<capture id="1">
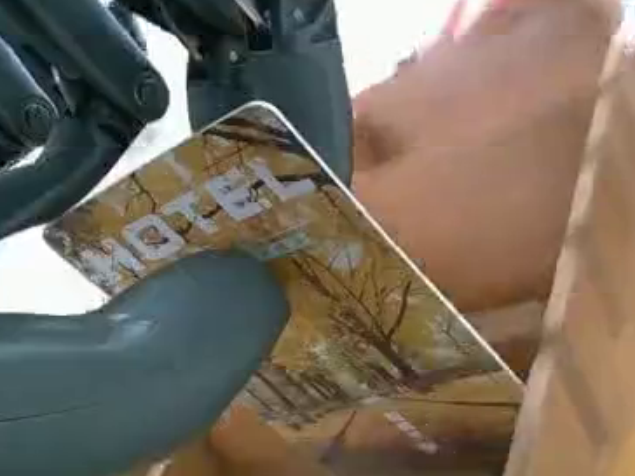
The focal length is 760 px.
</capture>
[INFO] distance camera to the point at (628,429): 14.7cm
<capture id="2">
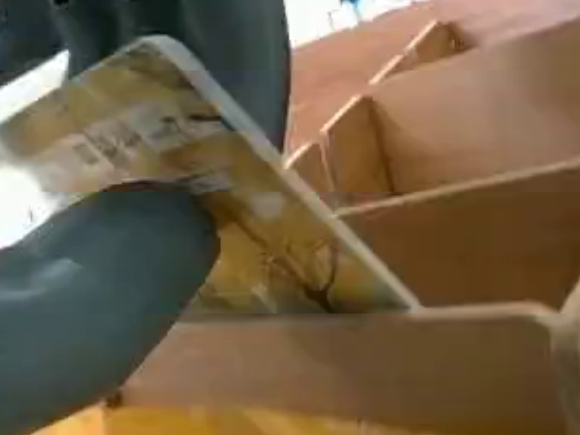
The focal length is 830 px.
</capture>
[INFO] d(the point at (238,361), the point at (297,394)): 1.2cm
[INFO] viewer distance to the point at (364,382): 11.7cm
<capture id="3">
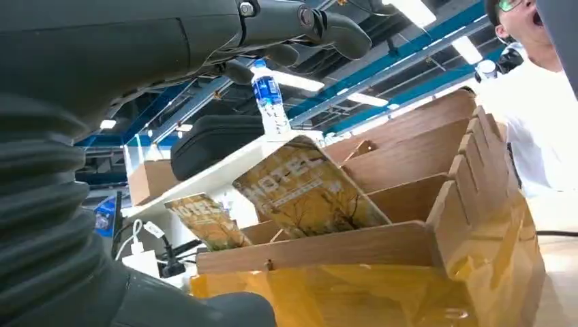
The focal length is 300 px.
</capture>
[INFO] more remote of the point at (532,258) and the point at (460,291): the point at (532,258)
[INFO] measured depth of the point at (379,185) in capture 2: 23.3cm
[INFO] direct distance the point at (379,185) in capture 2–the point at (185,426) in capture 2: 10.6cm
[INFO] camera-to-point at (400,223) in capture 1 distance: 25.3cm
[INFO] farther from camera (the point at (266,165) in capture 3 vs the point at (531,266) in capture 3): the point at (531,266) in capture 3
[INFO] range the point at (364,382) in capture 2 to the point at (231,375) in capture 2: 2.8cm
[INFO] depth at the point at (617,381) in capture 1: 14.7cm
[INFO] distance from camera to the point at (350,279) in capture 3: 13.1cm
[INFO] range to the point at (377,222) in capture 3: 13.1cm
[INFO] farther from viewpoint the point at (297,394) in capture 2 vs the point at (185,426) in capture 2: the point at (185,426) in capture 2
